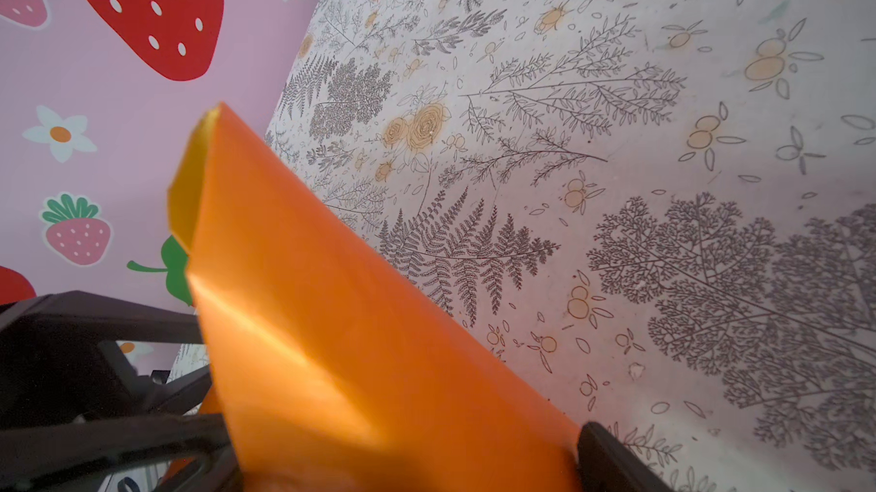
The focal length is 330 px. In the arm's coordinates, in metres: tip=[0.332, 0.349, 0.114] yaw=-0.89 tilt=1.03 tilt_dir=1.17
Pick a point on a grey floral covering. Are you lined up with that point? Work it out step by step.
Grey floral covering: at (615, 154)
Spot straight below the gripper: (551, 429)
Error right in the picture ≈ 0.056 m
Error up in the picture ≈ 0.134 m
Picture right, in the arm's axes = (cos(yaw), sin(yaw)) = (cos(-0.89), sin(-0.89)) = (0.629, -0.777)
Picture up, in the arm's axes = (-sin(yaw), cos(yaw)) = (0.777, 0.629)
Move = error right × picture right + error up × picture up = 0.056 × (0.629, -0.777) + 0.134 × (0.777, 0.629) = (0.139, 0.041) m
Target = tip + move = (0.332, 0.349) + (0.139, 0.041) = (0.471, 0.390) m
Length of the move = √(0.139² + 0.041²) = 0.145 m
Lined up (within 0.02 m)? 0.145 ≥ 0.02, so no
